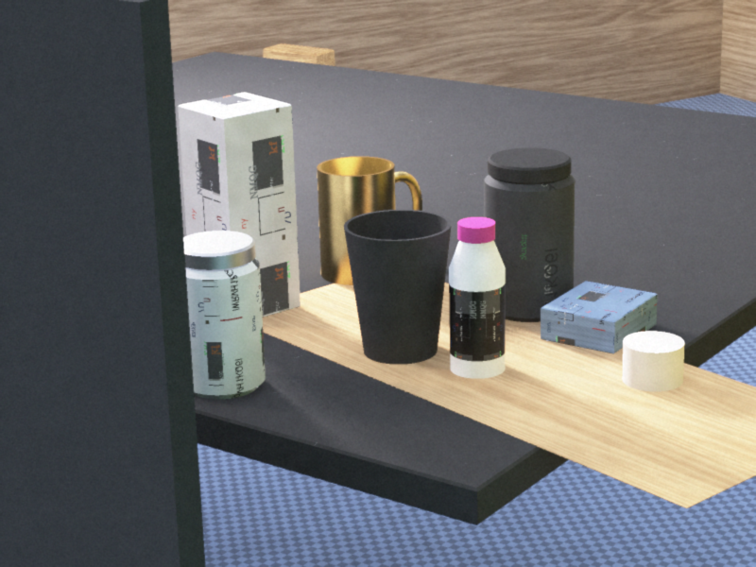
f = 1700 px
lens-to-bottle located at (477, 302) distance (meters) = 1.4
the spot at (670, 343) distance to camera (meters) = 1.4
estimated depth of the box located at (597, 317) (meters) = 1.4
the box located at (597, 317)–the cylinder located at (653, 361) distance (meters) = 0.1
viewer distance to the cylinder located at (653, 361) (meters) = 1.3
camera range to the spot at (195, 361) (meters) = 1.3
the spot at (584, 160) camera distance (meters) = 2.0
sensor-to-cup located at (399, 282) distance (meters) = 1.4
